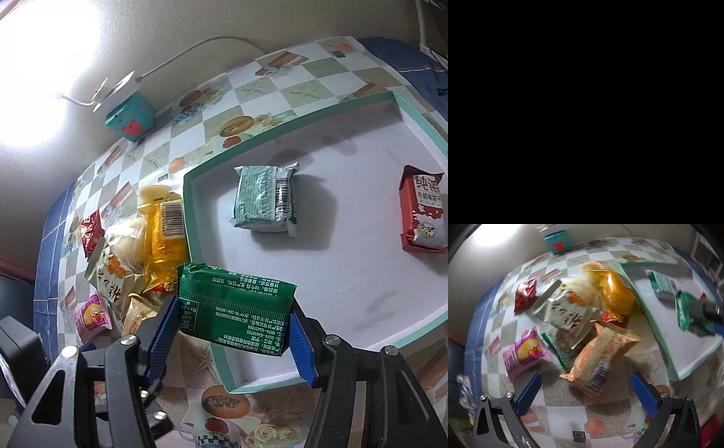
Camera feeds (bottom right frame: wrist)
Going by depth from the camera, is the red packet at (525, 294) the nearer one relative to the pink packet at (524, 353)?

no

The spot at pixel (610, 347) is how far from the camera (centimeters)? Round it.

11 centimeters

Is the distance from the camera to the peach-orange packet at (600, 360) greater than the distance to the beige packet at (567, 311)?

no

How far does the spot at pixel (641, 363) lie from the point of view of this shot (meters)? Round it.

0.14 meters

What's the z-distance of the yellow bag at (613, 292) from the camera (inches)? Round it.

5 inches

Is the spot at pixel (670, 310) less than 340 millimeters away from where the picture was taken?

yes

